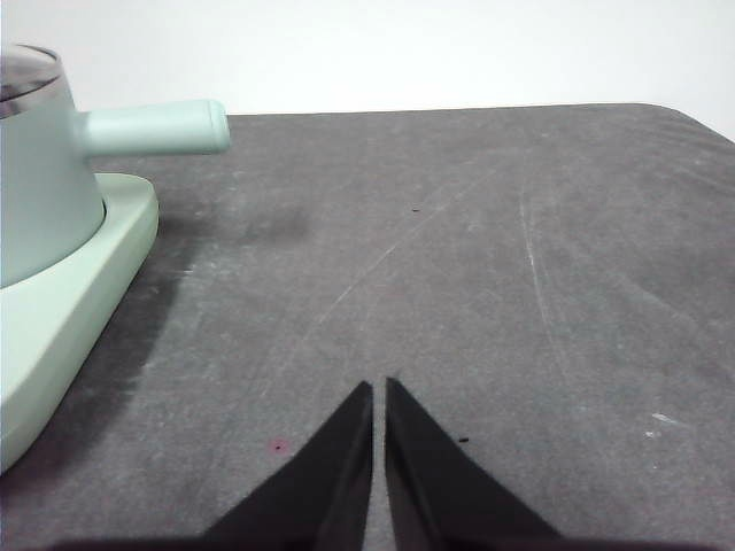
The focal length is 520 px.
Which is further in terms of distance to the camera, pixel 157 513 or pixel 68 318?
pixel 68 318

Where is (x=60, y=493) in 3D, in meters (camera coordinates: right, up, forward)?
(-0.138, -0.096, 0.227)

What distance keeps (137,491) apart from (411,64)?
0.588m

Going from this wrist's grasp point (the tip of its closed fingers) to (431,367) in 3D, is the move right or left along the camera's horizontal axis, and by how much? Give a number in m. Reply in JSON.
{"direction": "right", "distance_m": 0.030}

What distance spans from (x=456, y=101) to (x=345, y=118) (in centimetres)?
15.3

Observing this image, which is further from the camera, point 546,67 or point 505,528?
point 546,67

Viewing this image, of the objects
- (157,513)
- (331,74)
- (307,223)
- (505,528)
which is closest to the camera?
(505,528)

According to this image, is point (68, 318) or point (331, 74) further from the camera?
point (331, 74)

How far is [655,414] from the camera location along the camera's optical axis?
263 millimetres

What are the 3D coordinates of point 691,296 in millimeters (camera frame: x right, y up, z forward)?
(208, -15, 344)

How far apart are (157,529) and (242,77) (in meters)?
0.576

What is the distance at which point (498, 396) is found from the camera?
273 mm

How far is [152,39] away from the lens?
0.630m

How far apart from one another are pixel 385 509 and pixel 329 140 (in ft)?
1.507

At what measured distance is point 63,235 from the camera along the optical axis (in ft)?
0.929

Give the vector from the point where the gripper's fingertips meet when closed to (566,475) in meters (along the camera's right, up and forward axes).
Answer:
(0.084, -0.061, 0.110)

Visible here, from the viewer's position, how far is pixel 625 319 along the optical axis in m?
0.325

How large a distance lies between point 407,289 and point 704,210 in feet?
0.942

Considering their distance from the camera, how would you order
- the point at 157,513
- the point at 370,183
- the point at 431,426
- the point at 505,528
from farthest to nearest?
the point at 370,183
the point at 157,513
the point at 431,426
the point at 505,528

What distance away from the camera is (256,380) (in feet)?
0.928

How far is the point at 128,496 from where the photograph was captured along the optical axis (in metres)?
0.226

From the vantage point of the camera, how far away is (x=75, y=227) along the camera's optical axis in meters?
0.291

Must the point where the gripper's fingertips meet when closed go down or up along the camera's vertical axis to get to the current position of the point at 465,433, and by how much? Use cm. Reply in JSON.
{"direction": "down", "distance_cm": 4.8}

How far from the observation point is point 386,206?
1.503ft

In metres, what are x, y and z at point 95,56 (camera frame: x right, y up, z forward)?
(-0.343, 0.266, 0.636)

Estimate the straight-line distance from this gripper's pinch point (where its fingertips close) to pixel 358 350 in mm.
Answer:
180

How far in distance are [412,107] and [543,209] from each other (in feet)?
1.015
